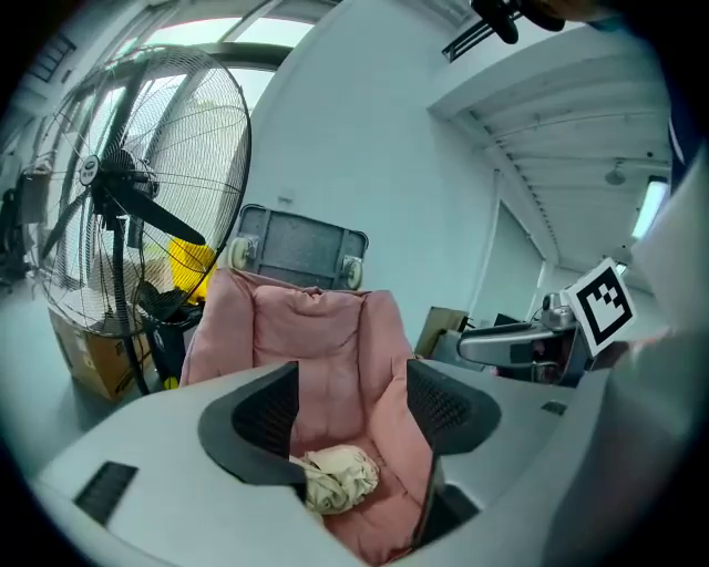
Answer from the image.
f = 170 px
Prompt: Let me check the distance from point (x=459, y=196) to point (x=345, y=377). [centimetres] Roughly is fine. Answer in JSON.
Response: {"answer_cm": 173}

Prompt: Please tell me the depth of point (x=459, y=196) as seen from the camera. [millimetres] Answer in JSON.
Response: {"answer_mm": 1332}

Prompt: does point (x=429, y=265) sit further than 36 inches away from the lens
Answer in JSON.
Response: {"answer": true}

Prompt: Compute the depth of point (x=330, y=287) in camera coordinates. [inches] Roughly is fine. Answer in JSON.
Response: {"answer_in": 35}

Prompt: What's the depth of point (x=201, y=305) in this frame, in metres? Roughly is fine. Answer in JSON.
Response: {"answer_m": 0.79}

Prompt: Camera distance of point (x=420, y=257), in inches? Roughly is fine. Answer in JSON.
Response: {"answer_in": 52}

